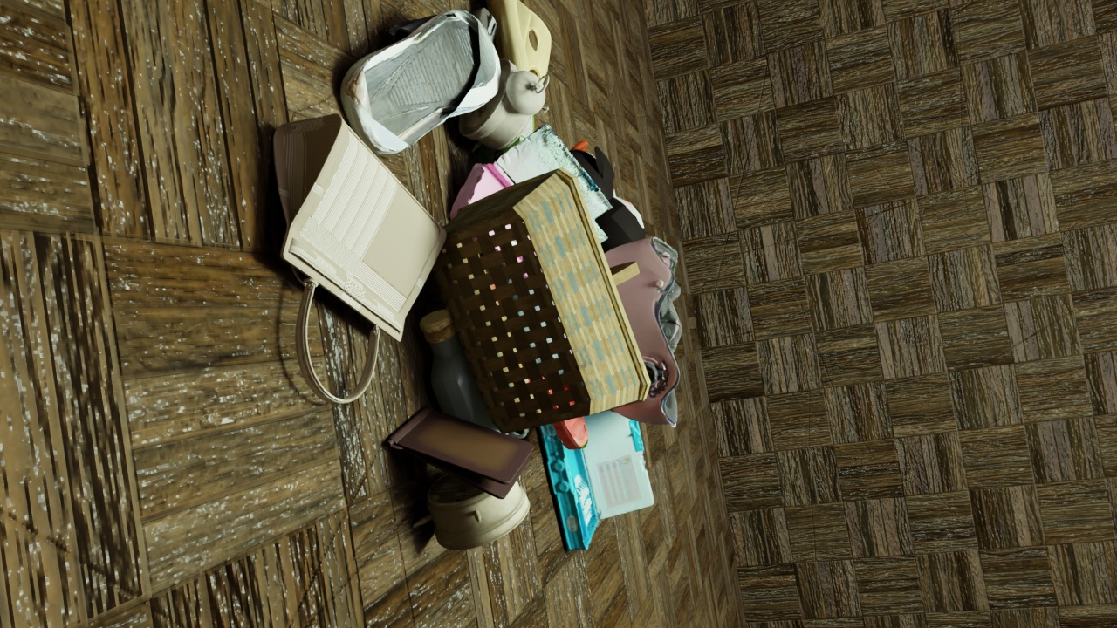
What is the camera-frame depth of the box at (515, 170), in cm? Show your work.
Edge pixels: (464, 182), (611, 207)
Real span across the line of sight ~ 18.7 cm
Span in the image = sqrt((611 - 464)**2 + (207 - 182)**2) = 149 px
Focal length ~ 800 px
Depth = focal length * real span / span in the image = 800 * 18.7 / 149 = 100.4 cm
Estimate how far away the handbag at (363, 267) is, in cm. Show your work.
Edge pixels: (314, 117), (360, 397)
Real span across the line of sight ~ 22.8 cm
Span in the image = sqrt((360 - 314)**2 + (397 - 117)**2) = 284 px
Depth = focal length * real span / span in the image = 800 * 22.8 / 284 = 64.2 cm
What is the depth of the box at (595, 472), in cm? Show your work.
Edge pixels: (546, 425), (574, 550)
Real span across the line of sight ~ 18.4 cm
Span in the image = sqrt((574 - 546)**2 + (550 - 425)**2) = 128 px
Depth = focal length * real span / span in the image = 800 * 18.4 / 128 = 115.0 cm
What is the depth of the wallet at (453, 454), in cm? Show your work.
Edge pixels: (404, 422), (519, 477)
Real span across the line of sight ~ 11.7 cm
Span in the image = sqrt((519 - 404)**2 + (477 - 422)**2) = 127 px
Depth = focal length * real span / span in the image = 800 * 11.7 / 127 = 73.7 cm
